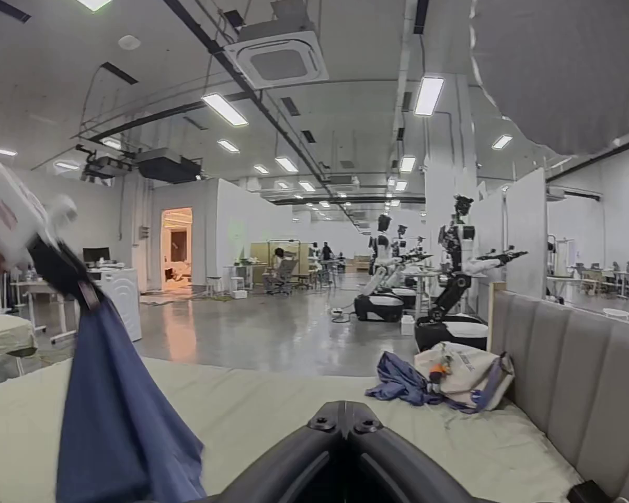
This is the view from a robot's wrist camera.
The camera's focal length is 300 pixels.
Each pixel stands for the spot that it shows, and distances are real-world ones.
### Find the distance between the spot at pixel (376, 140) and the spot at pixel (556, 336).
8.19 metres

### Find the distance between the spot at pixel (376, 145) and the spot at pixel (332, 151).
1.28 metres

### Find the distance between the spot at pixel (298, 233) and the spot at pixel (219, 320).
4.02 metres

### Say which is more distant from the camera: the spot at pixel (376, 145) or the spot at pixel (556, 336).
the spot at pixel (376, 145)

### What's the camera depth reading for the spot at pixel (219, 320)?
4.39 metres

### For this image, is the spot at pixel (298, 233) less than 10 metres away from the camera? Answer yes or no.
yes

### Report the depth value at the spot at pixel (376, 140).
7.94 metres

